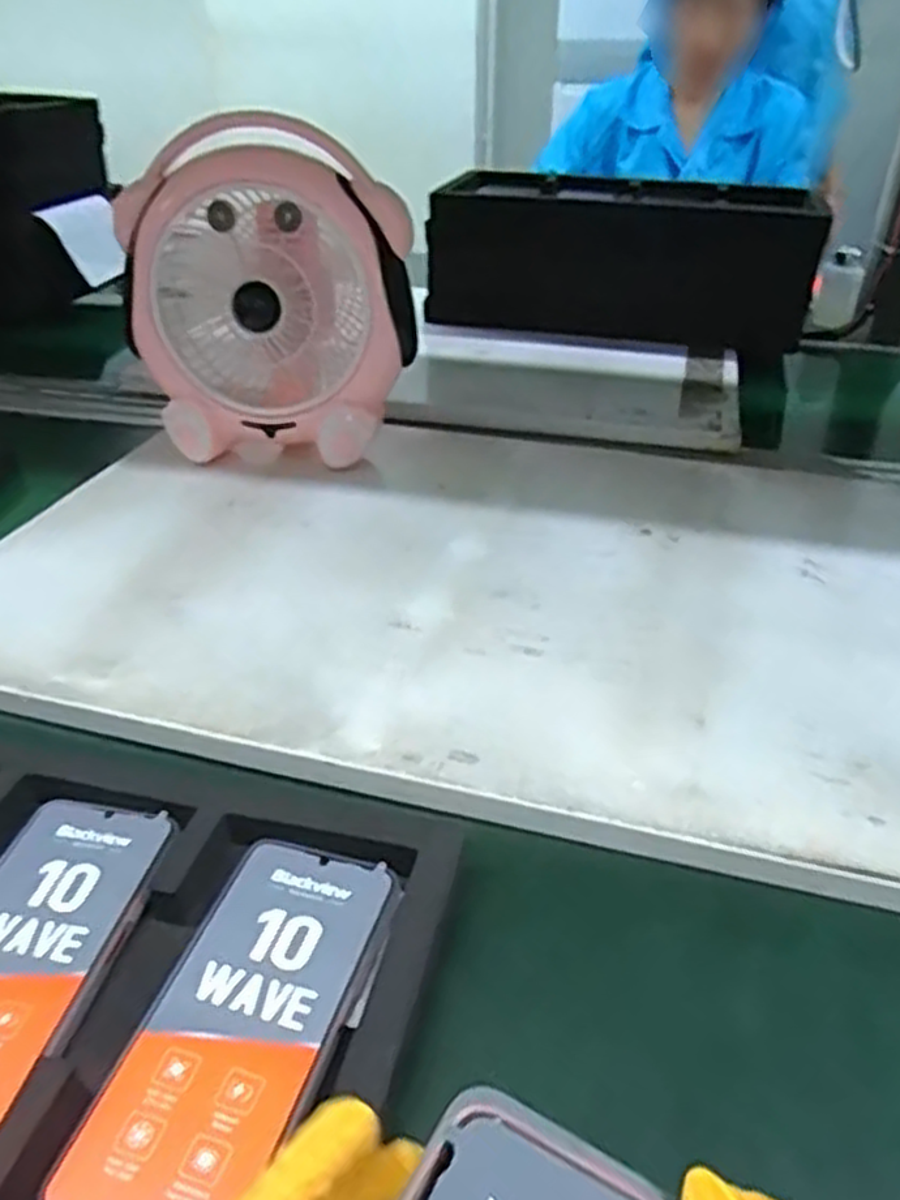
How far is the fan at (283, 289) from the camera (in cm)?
81.0
